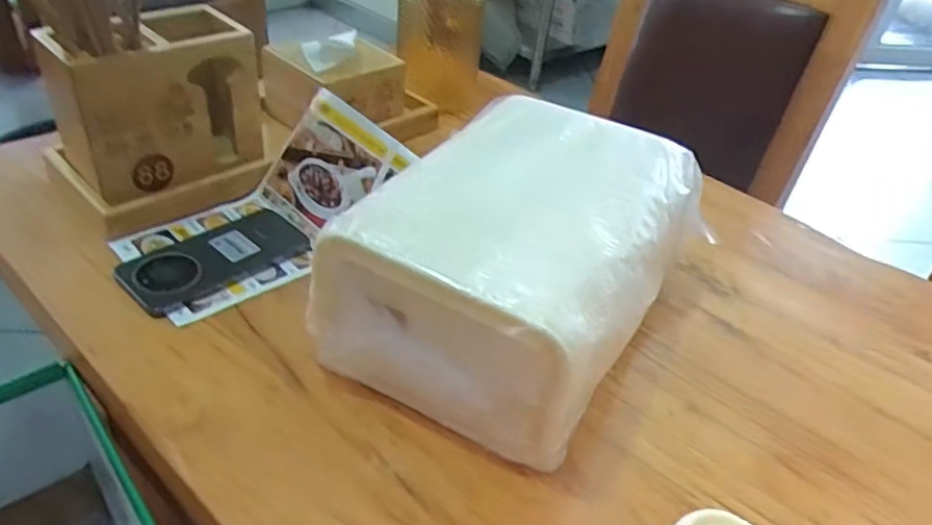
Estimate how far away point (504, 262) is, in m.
0.48
